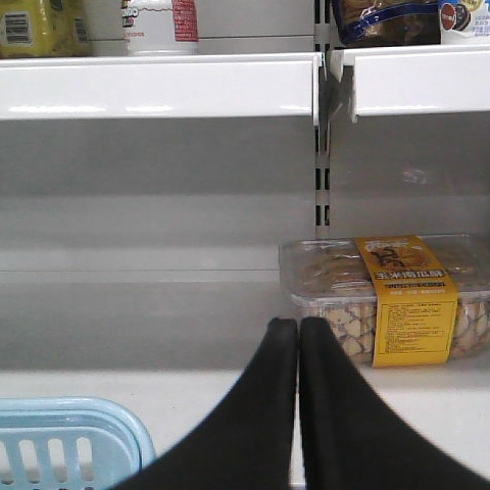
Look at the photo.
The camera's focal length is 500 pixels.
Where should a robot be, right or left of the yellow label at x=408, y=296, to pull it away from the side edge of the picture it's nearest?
Left

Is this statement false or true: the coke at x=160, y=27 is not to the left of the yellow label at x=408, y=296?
False

